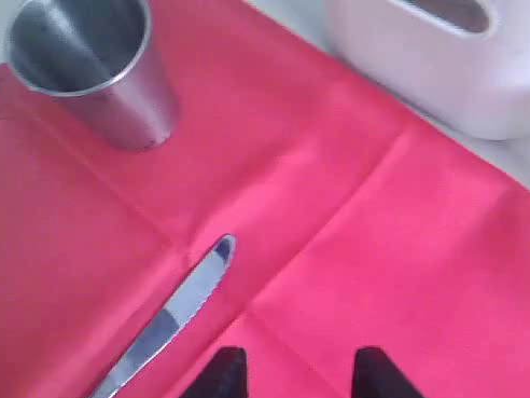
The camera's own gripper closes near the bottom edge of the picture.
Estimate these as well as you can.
How much further along its pointing direction must the tool tip go to reach the level of the fabric near (381, 237), in mm? Around 179 mm
How much further along its pointing direction must the tool tip go to reach the level of the knife near (187, 299), in mm? Around 170 mm
From the wrist camera, does the knife near (187, 299) show up left or right of the gripper? Left
In image terms, is the fabric near (381, 237) left of the end effector? Yes or no? No
